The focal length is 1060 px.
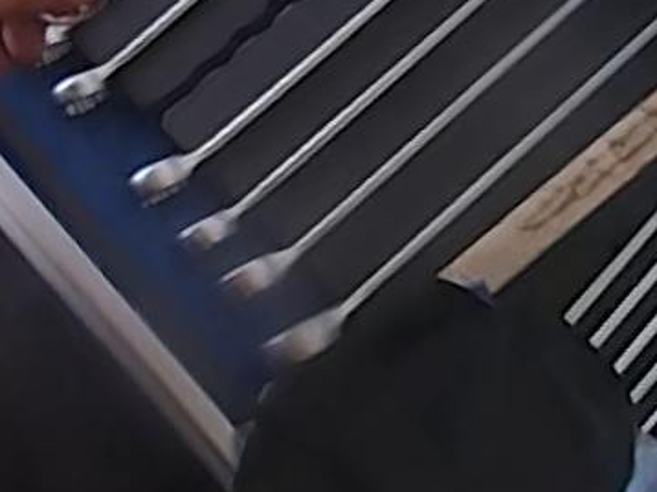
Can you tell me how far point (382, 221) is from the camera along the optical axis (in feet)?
1.521

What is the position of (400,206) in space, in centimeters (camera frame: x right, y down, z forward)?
(3.1, -1.7, 46.4)

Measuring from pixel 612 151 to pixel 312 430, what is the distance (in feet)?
0.565

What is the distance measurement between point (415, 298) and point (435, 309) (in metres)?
0.010

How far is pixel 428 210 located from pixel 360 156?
3.8 centimetres

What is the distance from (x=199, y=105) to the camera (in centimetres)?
46.8

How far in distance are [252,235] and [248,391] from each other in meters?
0.066

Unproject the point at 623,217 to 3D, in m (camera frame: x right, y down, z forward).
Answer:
(0.126, -0.013, 0.464)

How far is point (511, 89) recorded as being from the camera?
46.8 cm

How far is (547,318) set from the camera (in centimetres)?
43.1

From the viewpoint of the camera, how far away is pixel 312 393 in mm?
442

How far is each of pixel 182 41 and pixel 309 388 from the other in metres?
0.163

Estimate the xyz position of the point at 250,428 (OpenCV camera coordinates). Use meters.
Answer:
(-0.032, 0.073, 0.439)

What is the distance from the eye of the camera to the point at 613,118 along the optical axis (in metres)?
0.463

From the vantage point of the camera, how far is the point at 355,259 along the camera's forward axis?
0.461m

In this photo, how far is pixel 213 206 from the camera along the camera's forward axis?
0.463 meters

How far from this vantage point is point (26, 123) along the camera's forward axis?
47.4cm

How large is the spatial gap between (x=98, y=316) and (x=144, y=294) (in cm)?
3.1
